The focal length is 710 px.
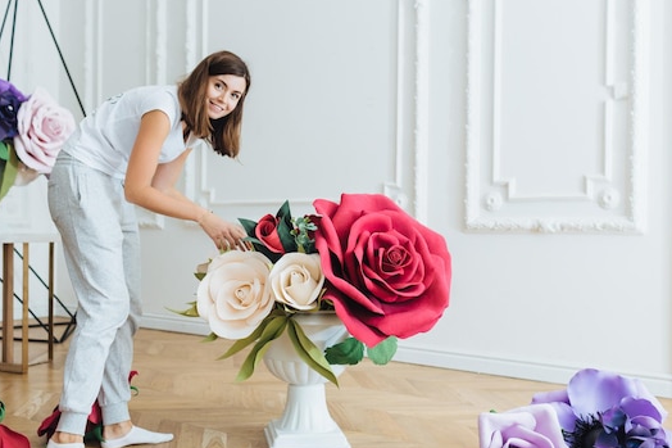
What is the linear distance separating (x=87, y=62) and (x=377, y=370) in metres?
2.61

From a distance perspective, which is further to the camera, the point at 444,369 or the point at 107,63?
the point at 107,63

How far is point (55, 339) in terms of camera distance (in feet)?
11.1

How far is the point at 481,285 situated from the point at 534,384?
44 centimetres

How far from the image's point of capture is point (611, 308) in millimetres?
2589

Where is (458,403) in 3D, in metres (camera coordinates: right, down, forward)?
(0.40, 0.58, 2.30)

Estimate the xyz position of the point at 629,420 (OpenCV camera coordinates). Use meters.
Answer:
(0.52, 0.35, 1.25)

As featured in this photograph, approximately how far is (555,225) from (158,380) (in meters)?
1.58

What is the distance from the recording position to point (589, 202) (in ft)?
8.61

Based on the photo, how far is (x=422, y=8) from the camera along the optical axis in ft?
9.89

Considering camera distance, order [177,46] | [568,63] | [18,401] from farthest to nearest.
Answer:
1. [177,46]
2. [568,63]
3. [18,401]

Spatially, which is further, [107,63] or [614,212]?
[107,63]

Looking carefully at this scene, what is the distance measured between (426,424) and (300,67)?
1.94 metres

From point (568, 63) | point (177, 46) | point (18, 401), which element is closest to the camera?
point (18, 401)

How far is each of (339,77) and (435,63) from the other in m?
0.48

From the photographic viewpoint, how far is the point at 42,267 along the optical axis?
4.25 meters

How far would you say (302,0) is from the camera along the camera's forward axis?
339 cm

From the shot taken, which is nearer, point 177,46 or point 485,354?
point 485,354

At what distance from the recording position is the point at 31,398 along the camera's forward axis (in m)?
2.24

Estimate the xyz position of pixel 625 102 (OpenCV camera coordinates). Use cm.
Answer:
(104, -44, 258)

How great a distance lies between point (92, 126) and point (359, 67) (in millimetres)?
1682

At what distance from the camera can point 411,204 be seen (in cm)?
304

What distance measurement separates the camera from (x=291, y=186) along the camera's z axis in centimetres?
339
